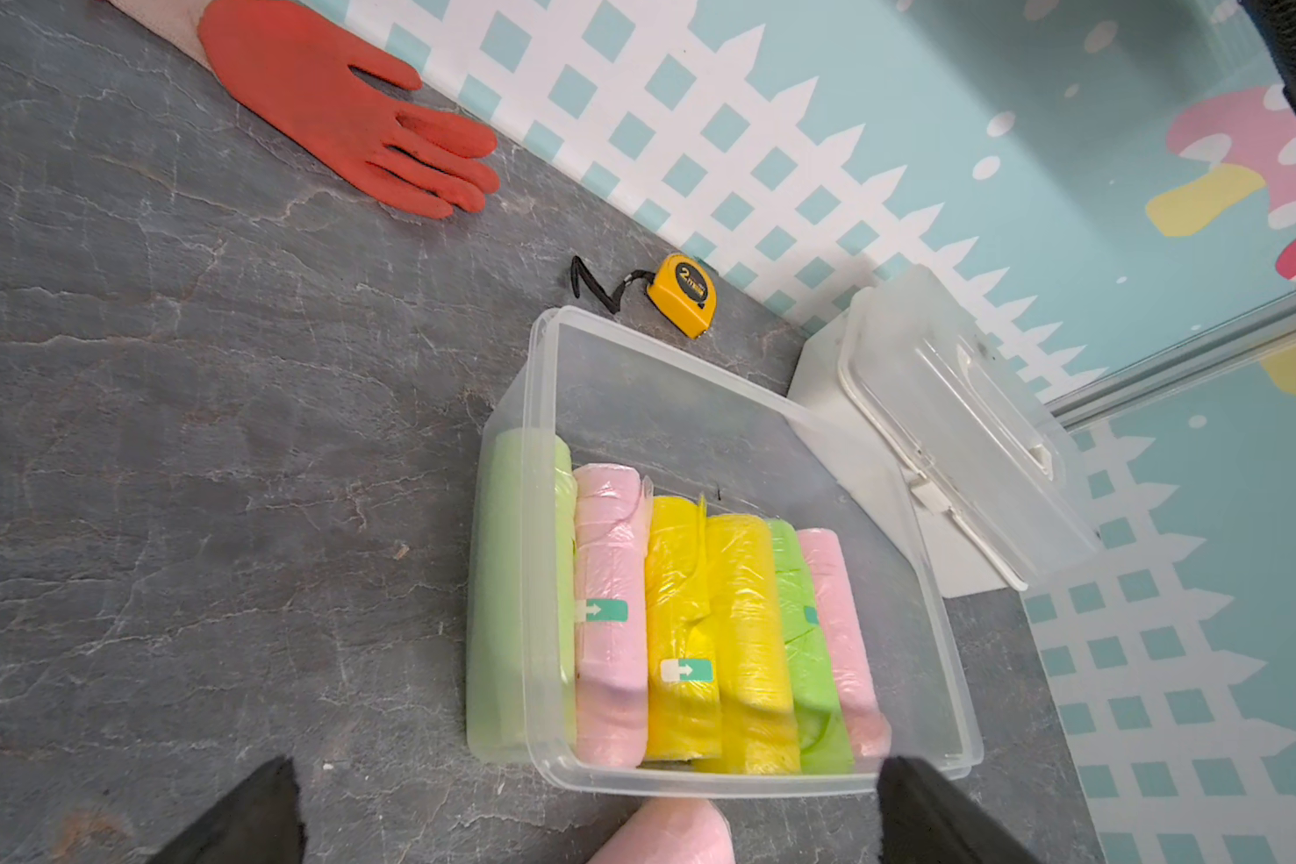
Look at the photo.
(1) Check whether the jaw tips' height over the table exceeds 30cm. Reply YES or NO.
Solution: NO
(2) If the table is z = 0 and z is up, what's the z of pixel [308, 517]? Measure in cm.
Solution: Its height is 0.0cm.
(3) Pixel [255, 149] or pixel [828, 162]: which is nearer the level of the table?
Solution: It's pixel [255, 149].
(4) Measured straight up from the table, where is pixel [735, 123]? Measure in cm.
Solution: It's 9.4cm up.
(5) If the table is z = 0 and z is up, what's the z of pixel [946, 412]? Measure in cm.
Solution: It's 11.1cm up.
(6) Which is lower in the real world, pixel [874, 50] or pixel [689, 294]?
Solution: Pixel [689, 294] is lower.
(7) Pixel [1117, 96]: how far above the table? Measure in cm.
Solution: Its height is 28.0cm.
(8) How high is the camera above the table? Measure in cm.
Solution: It's 27.2cm up.
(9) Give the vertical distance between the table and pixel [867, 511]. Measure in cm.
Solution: It's 6.8cm up.
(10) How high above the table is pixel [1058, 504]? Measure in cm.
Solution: It's 12.9cm up.
